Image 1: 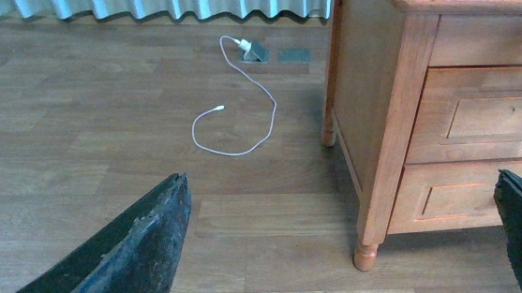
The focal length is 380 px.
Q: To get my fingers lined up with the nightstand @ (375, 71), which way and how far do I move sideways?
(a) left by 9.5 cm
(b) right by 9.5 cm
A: (b) right by 9.5 cm
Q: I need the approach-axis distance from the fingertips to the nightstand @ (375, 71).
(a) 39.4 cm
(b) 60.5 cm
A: (a) 39.4 cm
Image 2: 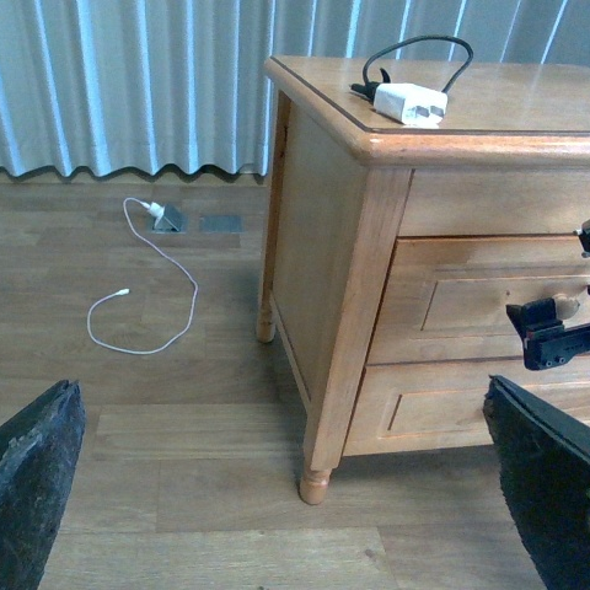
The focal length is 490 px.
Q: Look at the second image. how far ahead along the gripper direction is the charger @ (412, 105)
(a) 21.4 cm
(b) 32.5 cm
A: (b) 32.5 cm
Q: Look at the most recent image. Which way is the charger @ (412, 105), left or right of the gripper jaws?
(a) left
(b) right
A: (b) right
